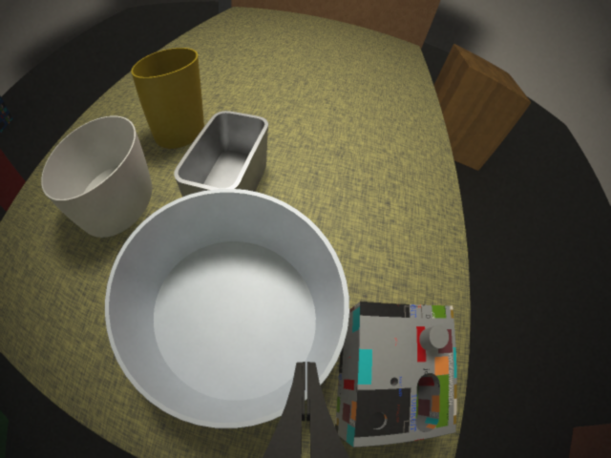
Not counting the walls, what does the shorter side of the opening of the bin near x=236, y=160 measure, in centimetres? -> 7.8 cm.
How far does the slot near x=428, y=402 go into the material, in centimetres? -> 4.6 cm.
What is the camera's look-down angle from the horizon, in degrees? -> 59°.
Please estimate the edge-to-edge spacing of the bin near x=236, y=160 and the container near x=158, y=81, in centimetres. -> 6.0 cm.
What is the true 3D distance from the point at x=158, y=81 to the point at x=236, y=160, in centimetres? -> 18.5 cm.
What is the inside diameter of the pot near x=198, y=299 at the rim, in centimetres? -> 22.4 cm.
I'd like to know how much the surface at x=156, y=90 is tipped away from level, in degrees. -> 89°.
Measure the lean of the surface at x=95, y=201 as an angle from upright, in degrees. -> 2°.
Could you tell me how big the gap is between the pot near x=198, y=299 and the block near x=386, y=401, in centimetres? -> 2.0 cm.
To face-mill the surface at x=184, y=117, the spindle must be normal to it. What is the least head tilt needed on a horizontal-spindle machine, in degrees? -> 2°.
